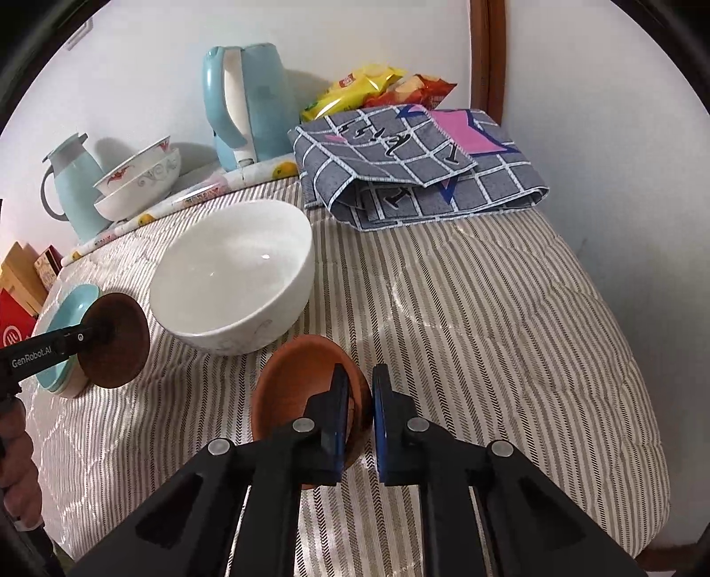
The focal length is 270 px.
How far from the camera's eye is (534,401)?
0.463 feet

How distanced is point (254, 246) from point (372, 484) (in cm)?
18.7

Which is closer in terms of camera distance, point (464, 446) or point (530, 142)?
point (464, 446)

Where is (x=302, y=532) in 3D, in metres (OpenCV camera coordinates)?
(-0.032, 0.127, 0.109)

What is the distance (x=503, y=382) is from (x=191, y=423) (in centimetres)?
21.2

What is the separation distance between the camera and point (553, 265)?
20.8 cm

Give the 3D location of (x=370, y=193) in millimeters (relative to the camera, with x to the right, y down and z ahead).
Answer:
(10, -106, 252)

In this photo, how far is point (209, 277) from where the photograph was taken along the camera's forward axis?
195 mm

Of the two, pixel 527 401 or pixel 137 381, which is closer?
pixel 527 401

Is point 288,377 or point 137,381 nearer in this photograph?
point 288,377

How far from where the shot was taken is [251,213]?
0.196 meters

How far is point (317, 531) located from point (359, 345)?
12.2 cm

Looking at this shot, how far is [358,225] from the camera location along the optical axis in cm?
24.5

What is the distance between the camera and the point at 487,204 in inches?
9.67

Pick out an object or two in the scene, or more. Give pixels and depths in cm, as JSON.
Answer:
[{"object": "terracotta bowl", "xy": [301, 386], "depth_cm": 12.5}, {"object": "folded checked cloth", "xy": [417, 164], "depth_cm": 25.9}]

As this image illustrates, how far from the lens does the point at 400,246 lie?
231mm

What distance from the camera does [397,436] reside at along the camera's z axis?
7.5 cm

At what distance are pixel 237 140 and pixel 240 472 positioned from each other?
36.9 cm
